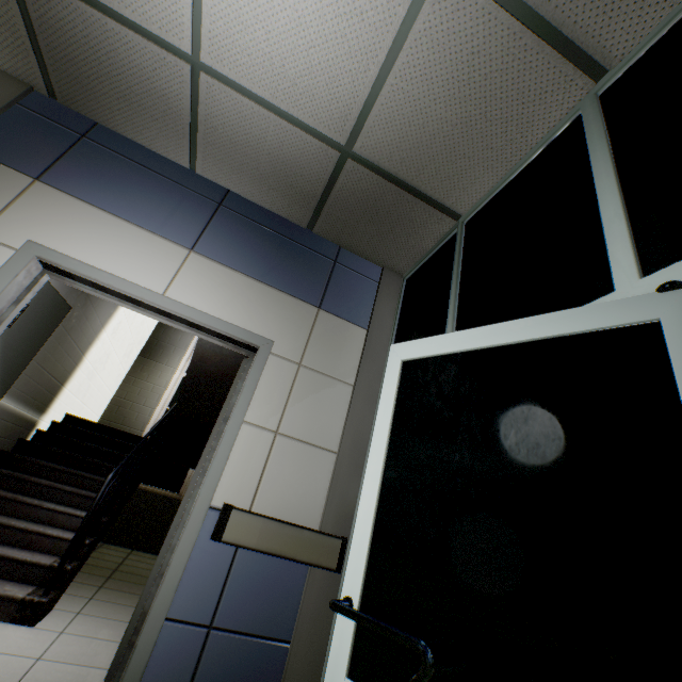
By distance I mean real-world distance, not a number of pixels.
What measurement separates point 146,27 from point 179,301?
5.03 feet

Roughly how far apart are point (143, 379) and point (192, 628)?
6.97m

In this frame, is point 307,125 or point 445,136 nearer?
point 445,136

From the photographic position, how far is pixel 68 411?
543 centimetres

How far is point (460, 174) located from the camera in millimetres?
2188

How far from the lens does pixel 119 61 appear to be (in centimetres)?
210

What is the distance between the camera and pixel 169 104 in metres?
2.26

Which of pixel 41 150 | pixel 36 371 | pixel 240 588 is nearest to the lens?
pixel 240 588

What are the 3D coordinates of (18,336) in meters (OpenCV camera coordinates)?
(-2.01, -0.03, 2.13)

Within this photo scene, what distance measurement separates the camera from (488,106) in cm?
184

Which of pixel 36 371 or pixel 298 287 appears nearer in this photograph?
pixel 298 287

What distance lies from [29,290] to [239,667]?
2.37 meters

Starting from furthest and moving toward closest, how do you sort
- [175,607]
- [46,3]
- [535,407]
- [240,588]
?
[46,3] → [240,588] → [175,607] → [535,407]

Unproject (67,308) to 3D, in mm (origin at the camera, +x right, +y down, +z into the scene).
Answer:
(-1977, -235, 2467)

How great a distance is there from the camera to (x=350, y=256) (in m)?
3.00

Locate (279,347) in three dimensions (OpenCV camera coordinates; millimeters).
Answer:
(-433, 49, 2412)

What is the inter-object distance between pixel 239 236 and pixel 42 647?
3.22 m

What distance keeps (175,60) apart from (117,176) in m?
0.88

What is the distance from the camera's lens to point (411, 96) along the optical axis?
1884 millimetres

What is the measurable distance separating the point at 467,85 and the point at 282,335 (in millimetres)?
1814

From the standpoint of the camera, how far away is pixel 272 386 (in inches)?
90.0

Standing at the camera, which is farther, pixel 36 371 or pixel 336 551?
pixel 36 371

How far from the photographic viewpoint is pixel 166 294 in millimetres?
2240
